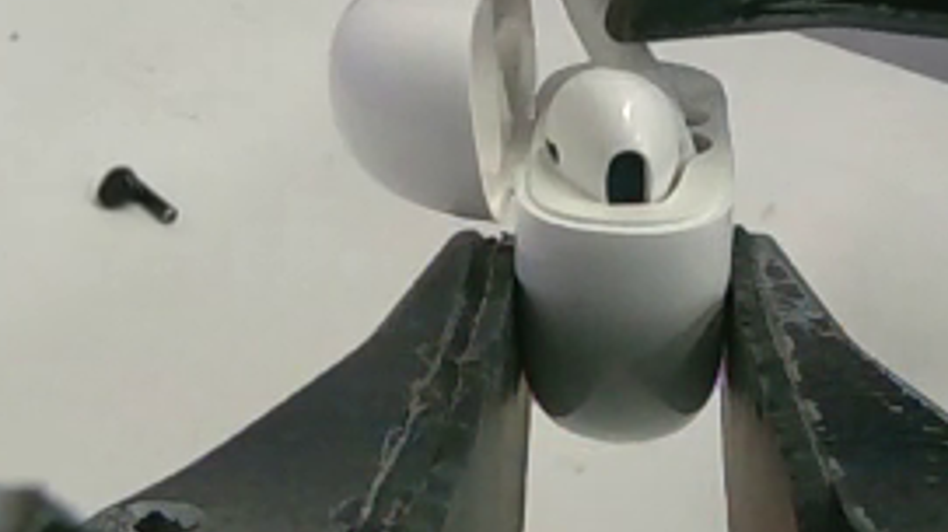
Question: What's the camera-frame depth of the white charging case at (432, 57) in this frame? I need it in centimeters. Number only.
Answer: 12.5

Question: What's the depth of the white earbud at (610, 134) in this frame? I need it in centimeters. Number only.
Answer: 12.6

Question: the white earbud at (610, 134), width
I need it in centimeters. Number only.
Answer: 1.4

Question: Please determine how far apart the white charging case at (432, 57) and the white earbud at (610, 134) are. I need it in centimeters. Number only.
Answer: 1.8

